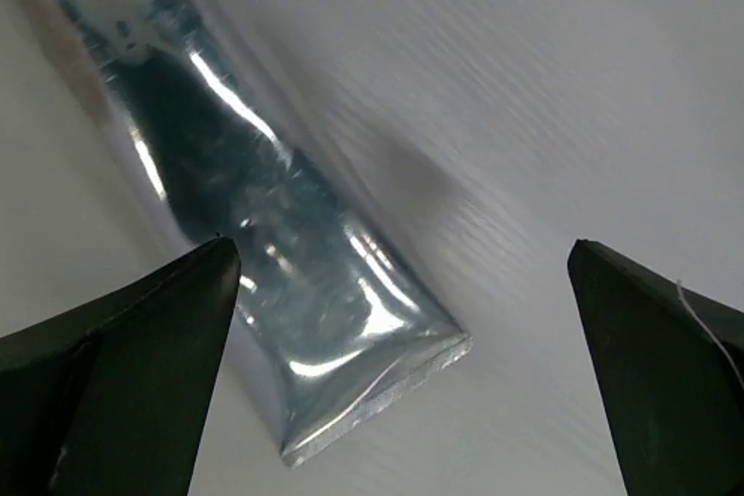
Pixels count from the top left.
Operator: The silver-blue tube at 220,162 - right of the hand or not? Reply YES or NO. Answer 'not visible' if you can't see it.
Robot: NO.
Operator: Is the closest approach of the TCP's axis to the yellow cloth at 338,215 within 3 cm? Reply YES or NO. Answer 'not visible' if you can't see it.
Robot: not visible
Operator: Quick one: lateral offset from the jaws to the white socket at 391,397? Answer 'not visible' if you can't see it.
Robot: not visible
